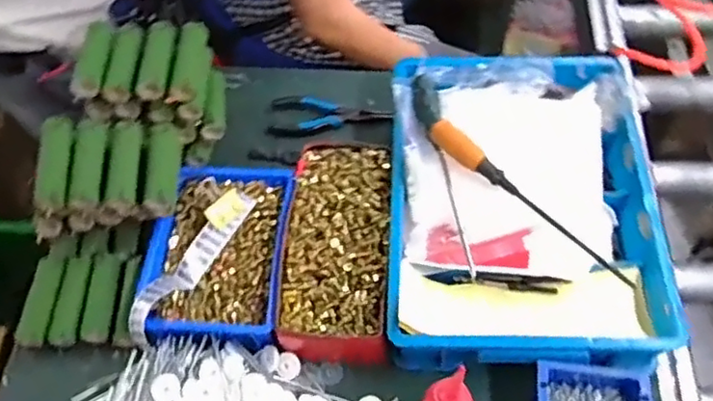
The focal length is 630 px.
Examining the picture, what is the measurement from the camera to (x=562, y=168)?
2.370ft

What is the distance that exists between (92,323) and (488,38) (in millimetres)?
1501

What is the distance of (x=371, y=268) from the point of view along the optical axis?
666mm

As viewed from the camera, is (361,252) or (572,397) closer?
(572,397)

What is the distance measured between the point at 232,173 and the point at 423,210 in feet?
0.729

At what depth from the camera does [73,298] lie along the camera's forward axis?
26.99 inches

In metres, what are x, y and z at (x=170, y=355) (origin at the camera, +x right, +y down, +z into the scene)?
(-0.190, 0.157, 0.643)

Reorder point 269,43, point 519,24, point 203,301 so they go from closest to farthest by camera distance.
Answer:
point 203,301 < point 269,43 < point 519,24

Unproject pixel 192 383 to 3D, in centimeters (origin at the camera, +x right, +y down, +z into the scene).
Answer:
(-16.4, 18.2, 62.9)

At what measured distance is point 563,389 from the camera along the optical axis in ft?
1.993

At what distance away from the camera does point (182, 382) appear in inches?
24.84

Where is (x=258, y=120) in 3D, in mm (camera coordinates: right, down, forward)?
(-130, -107, 841)

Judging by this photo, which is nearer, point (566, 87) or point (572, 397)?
point (572, 397)

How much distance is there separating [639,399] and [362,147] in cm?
38.7

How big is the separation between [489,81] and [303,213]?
0.883ft

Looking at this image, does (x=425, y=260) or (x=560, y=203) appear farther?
(x=560, y=203)

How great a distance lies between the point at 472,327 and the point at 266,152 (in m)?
0.341

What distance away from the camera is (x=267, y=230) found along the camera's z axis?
706 mm

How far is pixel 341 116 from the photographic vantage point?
0.833 meters

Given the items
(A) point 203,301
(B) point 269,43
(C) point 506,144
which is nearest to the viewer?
(A) point 203,301

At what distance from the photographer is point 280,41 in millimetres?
1099

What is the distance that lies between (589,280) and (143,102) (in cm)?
51.9

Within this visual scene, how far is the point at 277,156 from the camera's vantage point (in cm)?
80.5
